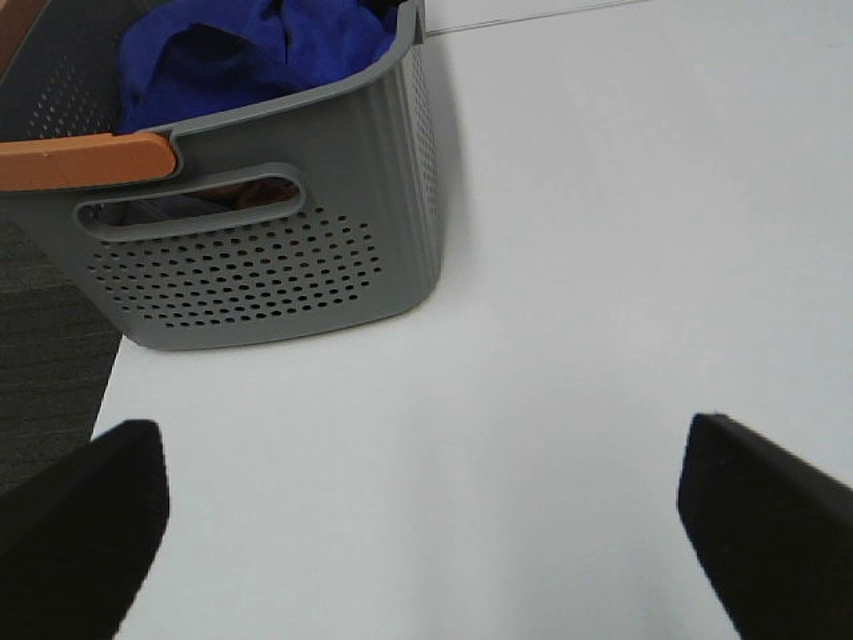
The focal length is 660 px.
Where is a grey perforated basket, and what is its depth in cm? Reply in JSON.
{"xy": [268, 268], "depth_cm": 39.4}
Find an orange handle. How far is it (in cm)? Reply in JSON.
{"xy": [87, 160], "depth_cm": 31.1}
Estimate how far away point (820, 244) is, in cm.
45.0
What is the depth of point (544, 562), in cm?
34.5
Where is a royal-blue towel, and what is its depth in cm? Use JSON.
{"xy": [253, 54], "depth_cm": 48.4}
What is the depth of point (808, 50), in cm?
58.8
